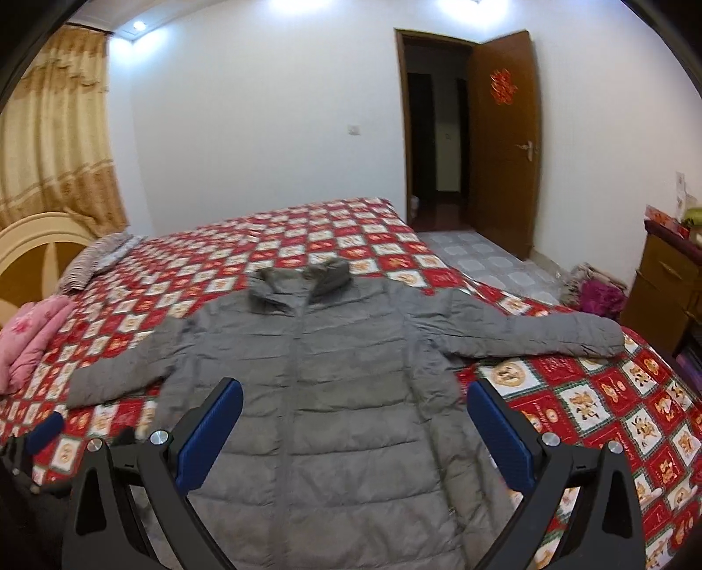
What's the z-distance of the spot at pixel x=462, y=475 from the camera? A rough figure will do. The spot at pixel x=462, y=475 sits about 9 in away.
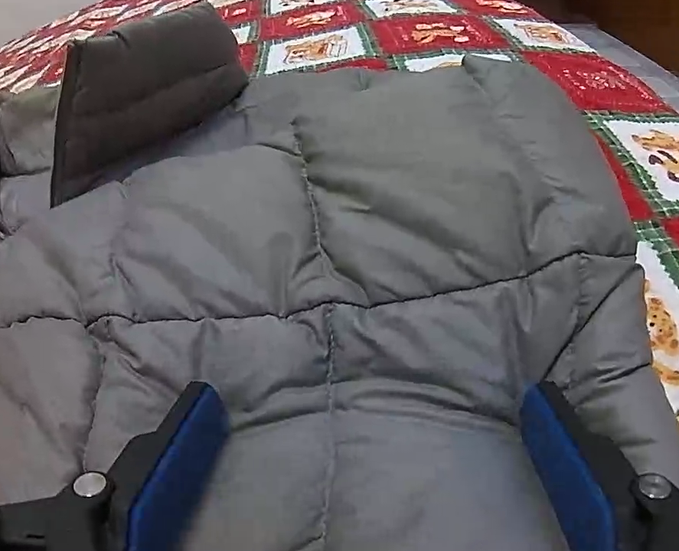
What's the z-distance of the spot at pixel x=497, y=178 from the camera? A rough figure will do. The spot at pixel x=497, y=178 sits about 5 in away.
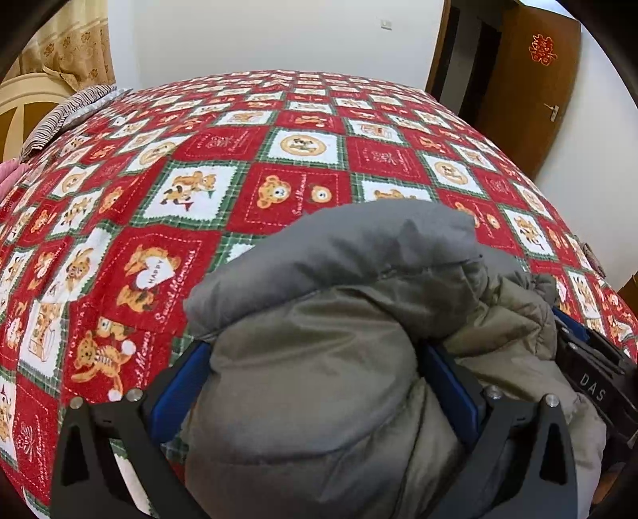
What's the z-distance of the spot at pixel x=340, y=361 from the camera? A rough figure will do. The spot at pixel x=340, y=361 sits about 3 in away.
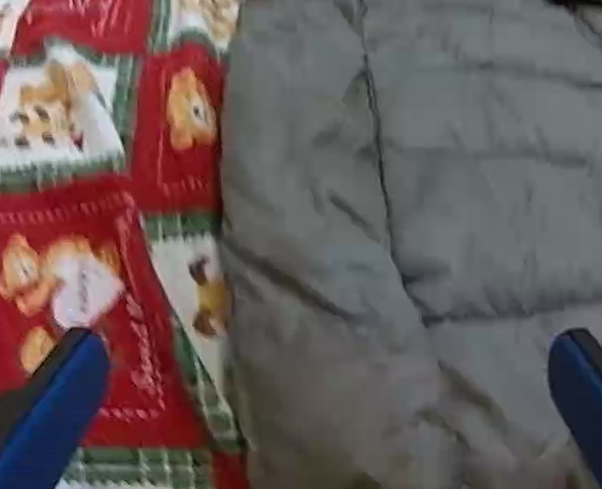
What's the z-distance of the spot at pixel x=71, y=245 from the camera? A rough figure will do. The spot at pixel x=71, y=245 sits about 7 in away.
